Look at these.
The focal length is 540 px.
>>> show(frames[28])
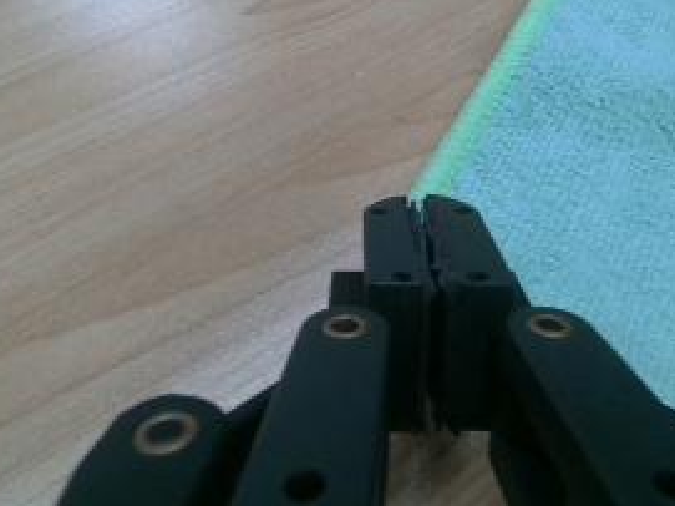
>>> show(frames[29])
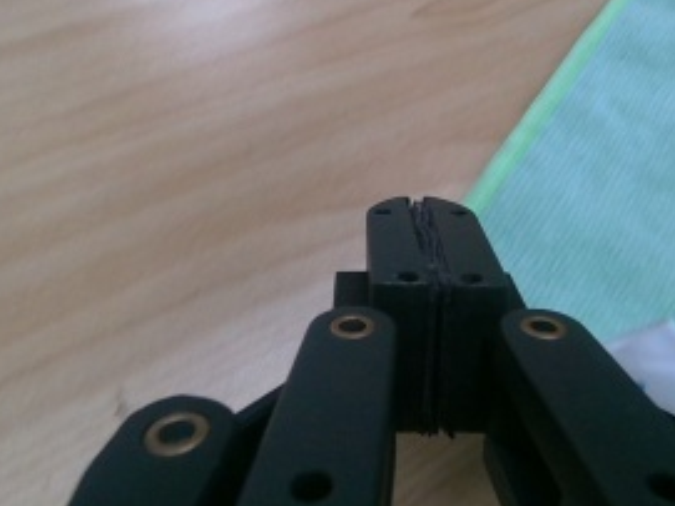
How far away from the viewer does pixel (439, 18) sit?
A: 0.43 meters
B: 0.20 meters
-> B
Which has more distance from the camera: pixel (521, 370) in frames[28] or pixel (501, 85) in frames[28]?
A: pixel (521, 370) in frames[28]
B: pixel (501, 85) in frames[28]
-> B
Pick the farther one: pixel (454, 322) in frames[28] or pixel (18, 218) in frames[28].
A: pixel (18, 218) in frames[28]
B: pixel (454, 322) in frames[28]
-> A
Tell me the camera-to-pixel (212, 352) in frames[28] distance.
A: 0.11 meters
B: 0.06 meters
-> A
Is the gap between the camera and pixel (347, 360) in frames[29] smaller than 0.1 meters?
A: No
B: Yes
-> B
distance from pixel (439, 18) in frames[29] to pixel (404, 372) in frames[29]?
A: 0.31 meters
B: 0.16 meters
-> B
